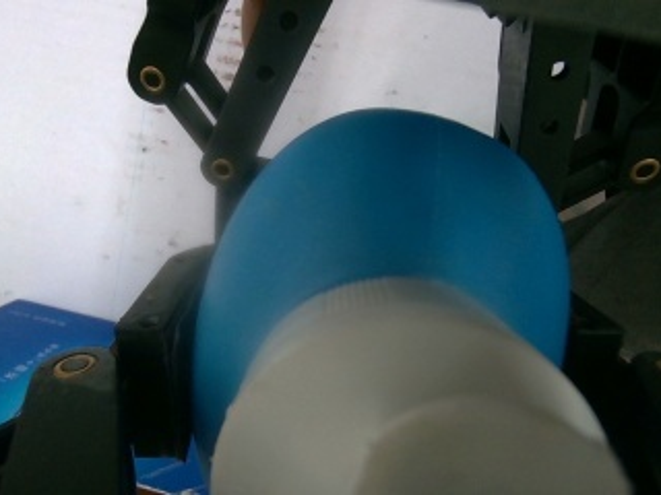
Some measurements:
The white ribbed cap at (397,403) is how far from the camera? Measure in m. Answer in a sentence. In camera coordinates, the white ribbed cap at (397,403) has a depth of 0.051 meters.
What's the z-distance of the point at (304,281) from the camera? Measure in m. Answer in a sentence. The point at (304,281) sits 0.075 meters from the camera.
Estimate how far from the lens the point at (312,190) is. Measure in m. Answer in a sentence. The range from the camera to the point at (312,190) is 0.078 meters.
